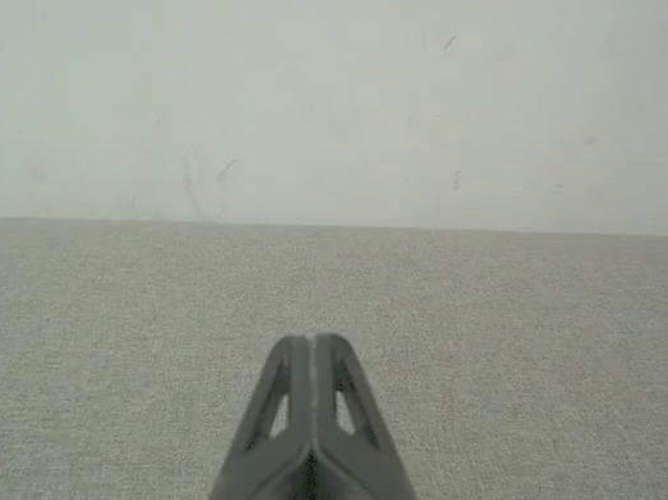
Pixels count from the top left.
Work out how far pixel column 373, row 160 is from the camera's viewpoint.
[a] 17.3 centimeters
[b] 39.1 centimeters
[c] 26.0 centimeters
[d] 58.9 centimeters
d
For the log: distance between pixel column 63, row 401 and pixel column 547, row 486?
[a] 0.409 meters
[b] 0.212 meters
b
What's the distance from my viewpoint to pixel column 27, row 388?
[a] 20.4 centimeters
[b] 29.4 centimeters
b
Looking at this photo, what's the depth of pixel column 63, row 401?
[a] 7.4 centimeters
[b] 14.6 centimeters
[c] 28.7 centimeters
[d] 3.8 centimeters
c
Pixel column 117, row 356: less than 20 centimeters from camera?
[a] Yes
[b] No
b
